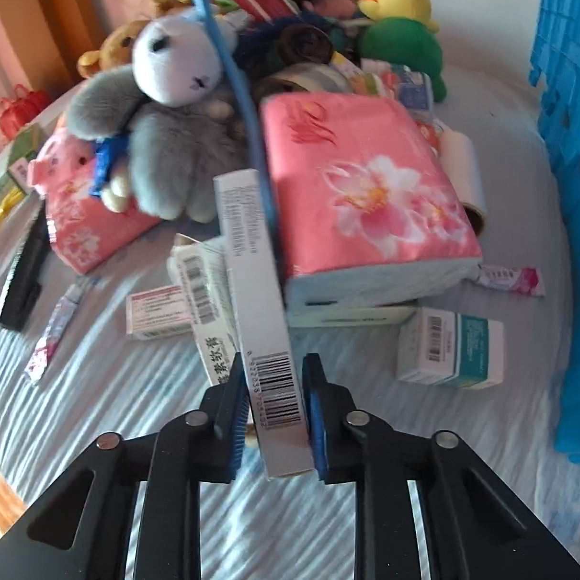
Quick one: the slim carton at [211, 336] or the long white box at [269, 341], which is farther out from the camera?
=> slim carton
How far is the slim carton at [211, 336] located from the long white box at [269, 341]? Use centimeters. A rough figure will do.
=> 5
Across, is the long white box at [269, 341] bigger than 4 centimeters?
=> No.
